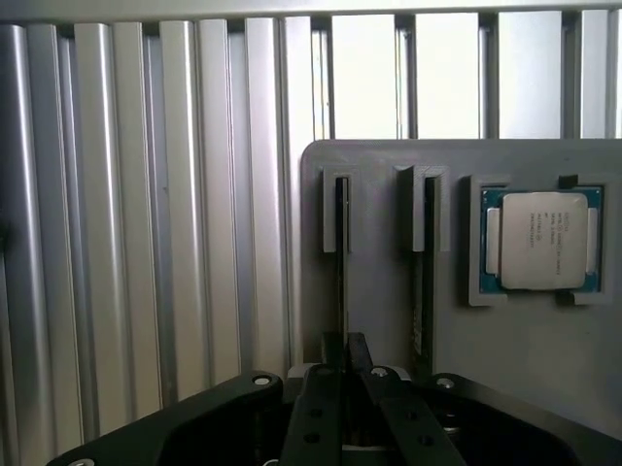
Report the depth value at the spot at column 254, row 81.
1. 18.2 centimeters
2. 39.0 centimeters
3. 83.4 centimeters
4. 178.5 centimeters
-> 1
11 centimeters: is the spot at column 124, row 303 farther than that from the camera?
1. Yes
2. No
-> 1
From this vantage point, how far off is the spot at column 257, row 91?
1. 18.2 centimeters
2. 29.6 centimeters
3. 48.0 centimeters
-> 1
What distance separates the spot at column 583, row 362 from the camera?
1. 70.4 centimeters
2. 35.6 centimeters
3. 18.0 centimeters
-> 3
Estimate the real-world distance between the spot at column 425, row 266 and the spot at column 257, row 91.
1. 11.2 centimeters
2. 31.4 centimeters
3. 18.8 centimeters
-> 1
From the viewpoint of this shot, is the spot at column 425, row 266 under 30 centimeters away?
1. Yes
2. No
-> 1
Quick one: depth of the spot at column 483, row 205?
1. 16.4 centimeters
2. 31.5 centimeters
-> 1
